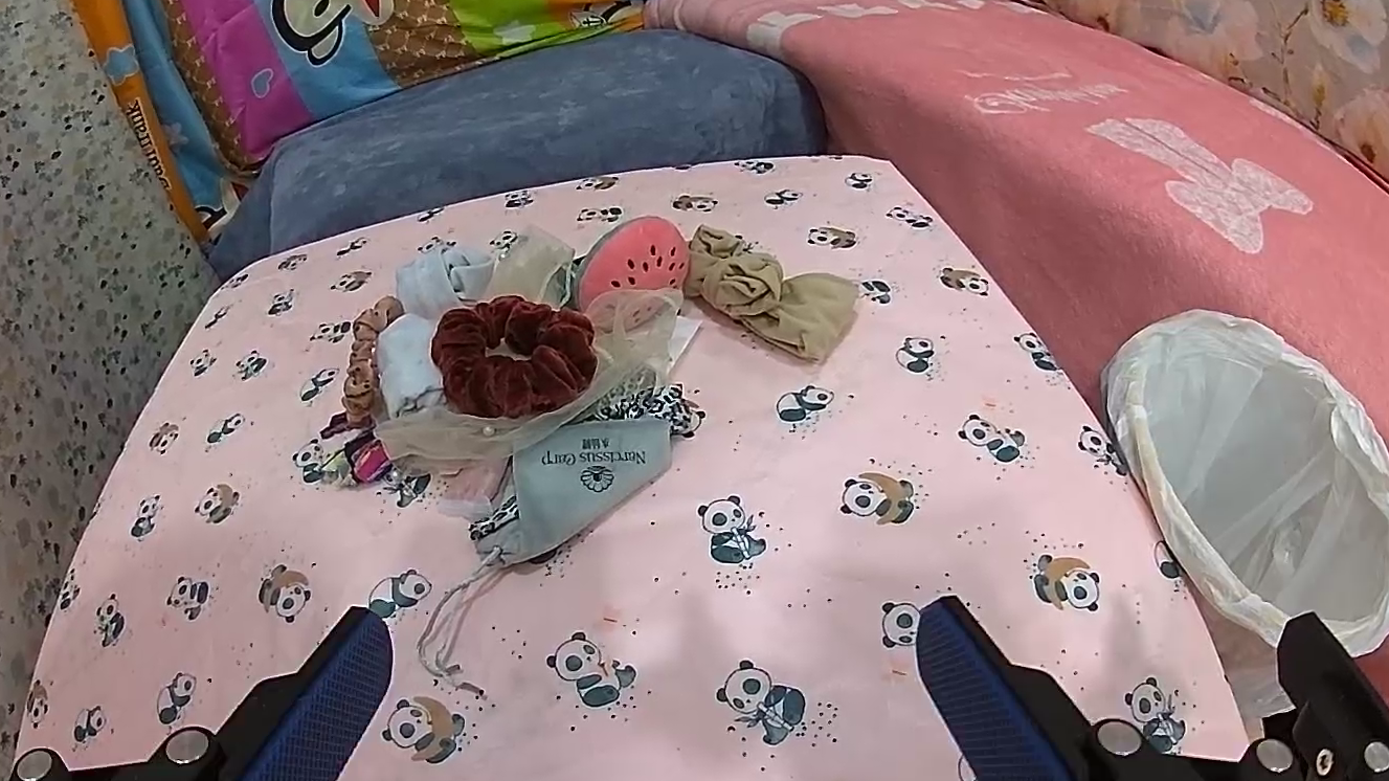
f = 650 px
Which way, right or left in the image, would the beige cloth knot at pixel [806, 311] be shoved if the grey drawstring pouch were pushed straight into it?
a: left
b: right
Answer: b: right
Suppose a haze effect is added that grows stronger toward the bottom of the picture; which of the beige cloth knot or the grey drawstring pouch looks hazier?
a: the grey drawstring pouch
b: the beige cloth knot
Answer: a: the grey drawstring pouch
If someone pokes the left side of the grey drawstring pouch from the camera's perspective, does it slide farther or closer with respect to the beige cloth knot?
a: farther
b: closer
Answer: b: closer
